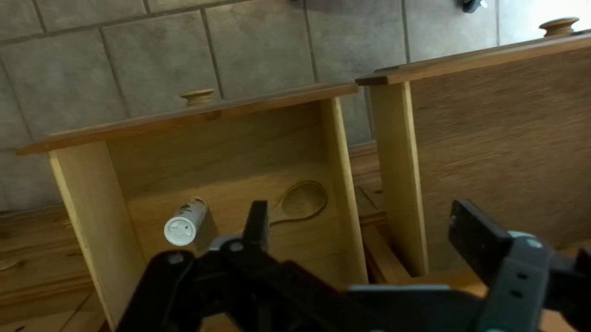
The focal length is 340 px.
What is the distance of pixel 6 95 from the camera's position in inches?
40.22

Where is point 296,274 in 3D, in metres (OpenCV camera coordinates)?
(-0.001, 0.029, 0.093)

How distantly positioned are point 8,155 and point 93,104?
12.68 inches

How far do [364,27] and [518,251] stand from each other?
105.6 centimetres

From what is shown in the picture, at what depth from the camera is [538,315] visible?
76mm

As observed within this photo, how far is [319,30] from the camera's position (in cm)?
104.1

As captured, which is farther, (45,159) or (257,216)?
(45,159)

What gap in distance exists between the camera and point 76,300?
605mm

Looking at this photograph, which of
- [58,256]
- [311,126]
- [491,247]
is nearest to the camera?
[491,247]

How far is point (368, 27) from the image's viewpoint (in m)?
1.052

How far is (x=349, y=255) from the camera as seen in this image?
1.618ft

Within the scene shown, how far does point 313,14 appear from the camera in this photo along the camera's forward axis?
102.9 cm

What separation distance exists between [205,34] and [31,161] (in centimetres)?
68.4

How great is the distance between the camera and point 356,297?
9.2cm

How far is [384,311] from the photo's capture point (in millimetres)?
87

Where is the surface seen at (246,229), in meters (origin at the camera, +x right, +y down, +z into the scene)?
(-0.020, 0.024, 0.132)

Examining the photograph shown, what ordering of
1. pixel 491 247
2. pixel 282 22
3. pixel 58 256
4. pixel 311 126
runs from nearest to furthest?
pixel 491 247, pixel 311 126, pixel 58 256, pixel 282 22

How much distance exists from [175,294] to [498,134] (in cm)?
57.7

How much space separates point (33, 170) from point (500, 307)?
1341mm

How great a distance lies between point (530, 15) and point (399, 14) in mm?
430

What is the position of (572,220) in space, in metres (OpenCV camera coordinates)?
(0.474, 0.090, 0.587)

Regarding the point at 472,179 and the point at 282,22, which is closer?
the point at 472,179

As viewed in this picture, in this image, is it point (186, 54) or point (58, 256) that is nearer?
point (58, 256)
